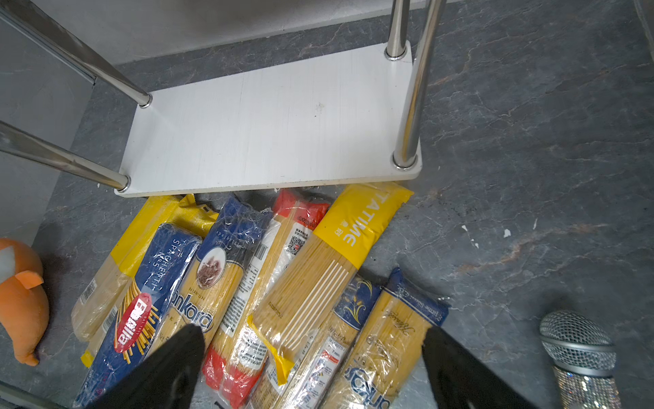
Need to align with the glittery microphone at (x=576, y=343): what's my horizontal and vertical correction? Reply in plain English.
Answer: Getting the TCP in line with the glittery microphone at (x=576, y=343) takes 25.2 cm right and 12.0 cm down.
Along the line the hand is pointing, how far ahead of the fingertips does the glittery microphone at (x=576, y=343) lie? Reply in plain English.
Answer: The fingertips would come level with the glittery microphone at (x=576, y=343) after a forward move of 7.4 cm.
